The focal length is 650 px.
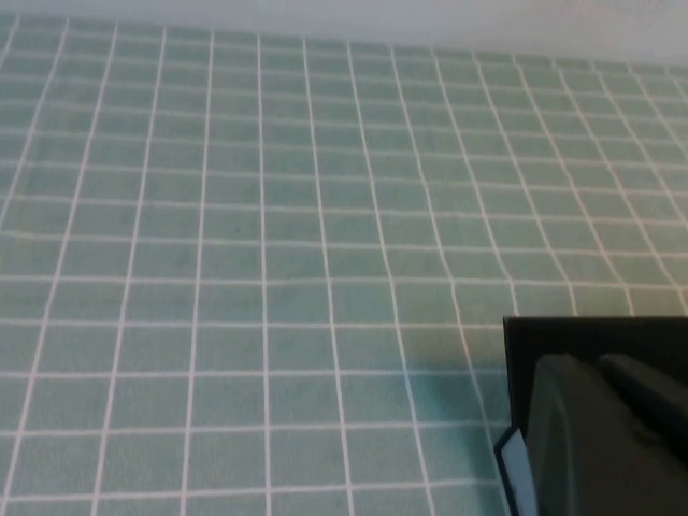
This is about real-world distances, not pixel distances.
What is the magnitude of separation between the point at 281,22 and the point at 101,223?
13.06 inches

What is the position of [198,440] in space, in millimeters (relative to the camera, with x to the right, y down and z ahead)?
(-87, 106, 398)

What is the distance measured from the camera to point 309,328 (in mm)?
463

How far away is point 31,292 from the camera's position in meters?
0.45

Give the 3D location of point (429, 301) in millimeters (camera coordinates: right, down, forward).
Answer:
(67, 26, 493)

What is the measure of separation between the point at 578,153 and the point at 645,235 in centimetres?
11.5

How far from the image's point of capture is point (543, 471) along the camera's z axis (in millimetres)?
105

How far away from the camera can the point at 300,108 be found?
2.084ft

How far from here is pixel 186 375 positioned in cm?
42.6

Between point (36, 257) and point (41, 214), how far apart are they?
0.04m

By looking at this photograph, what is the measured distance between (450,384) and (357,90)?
347 millimetres

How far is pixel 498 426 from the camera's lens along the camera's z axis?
1.409 feet

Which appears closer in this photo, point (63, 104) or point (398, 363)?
point (398, 363)

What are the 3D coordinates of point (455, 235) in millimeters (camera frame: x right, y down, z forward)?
(96, -27, 543)

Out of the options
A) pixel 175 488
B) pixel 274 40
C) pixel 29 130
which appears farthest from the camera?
pixel 274 40

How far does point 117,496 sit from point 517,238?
14.36 inches

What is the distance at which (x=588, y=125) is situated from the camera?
0.68 meters

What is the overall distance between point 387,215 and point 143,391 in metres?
0.25

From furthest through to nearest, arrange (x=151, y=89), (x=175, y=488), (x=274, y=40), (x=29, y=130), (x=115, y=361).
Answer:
(x=274, y=40) > (x=151, y=89) > (x=29, y=130) > (x=115, y=361) > (x=175, y=488)

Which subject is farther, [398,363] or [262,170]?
[262,170]

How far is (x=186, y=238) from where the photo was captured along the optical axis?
50.6 centimetres

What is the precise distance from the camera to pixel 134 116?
596 mm
